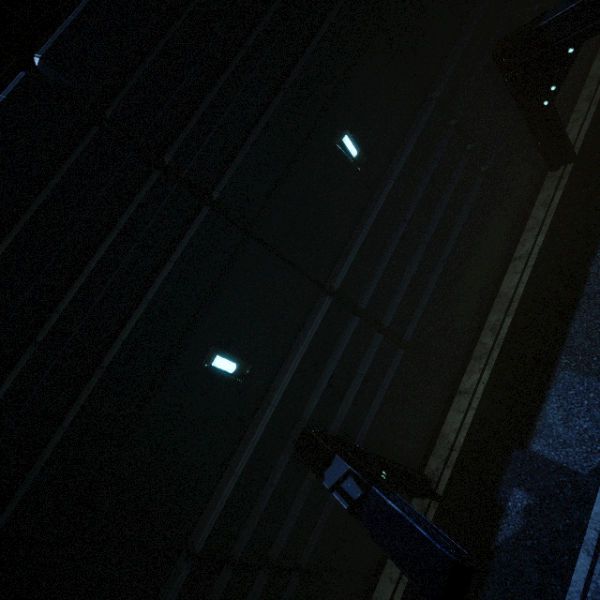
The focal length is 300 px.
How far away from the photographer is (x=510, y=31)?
9125 mm

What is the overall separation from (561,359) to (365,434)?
5.57 metres

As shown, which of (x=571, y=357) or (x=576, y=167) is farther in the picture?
(x=576, y=167)

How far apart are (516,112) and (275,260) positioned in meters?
9.72

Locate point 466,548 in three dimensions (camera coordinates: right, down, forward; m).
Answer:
(4.11, 6.15, 7.42)

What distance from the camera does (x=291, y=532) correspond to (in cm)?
679

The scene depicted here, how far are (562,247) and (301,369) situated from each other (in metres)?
9.17

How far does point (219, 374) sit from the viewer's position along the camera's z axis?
5883 millimetres

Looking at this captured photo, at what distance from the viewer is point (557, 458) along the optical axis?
7.02m

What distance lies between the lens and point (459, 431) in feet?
29.1

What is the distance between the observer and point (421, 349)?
27.6 feet

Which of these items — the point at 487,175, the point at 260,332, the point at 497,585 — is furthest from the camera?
the point at 487,175

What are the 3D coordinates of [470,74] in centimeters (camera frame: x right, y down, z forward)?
(476, -631, 840)

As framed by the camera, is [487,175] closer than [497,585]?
No

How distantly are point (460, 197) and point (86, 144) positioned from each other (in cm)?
890

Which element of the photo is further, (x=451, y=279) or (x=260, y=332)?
(x=451, y=279)

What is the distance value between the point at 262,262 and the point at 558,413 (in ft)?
26.5

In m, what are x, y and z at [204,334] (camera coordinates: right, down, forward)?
(-1.80, 0.65, 5.67)

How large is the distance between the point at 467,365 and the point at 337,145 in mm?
7787

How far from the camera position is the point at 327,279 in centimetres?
718

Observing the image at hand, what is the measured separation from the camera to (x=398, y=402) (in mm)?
8156

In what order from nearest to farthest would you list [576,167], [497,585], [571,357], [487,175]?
[497,585] → [571,357] → [487,175] → [576,167]

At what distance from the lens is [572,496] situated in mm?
6539
